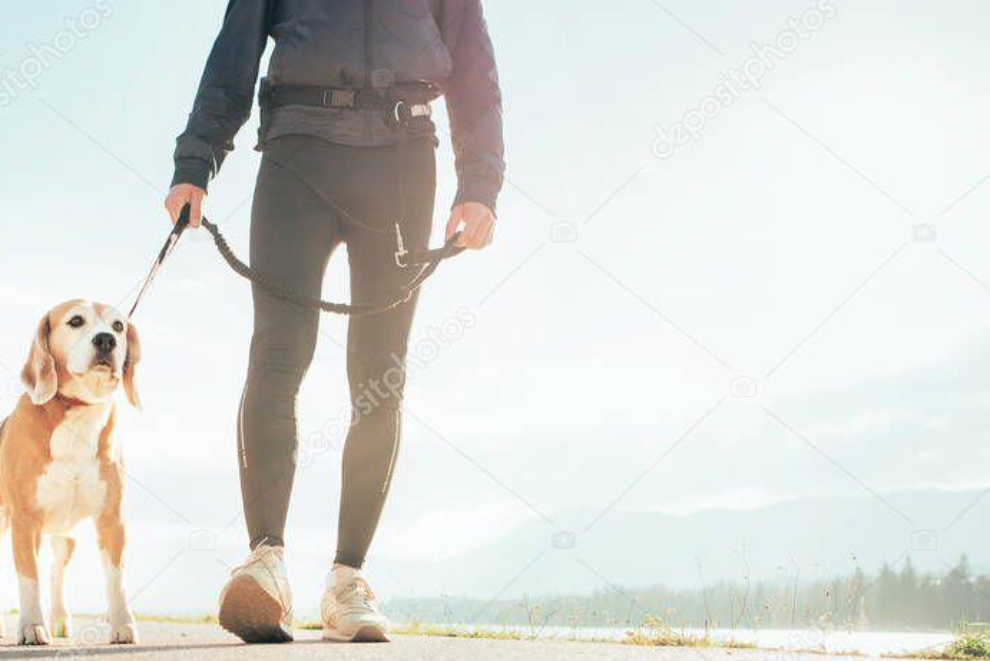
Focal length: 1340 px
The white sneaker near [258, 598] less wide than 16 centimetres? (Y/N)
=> Y
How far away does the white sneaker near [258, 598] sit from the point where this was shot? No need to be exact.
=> Estimated at 209 centimetres.
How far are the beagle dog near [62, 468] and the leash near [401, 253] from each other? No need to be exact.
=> I get 71 centimetres.
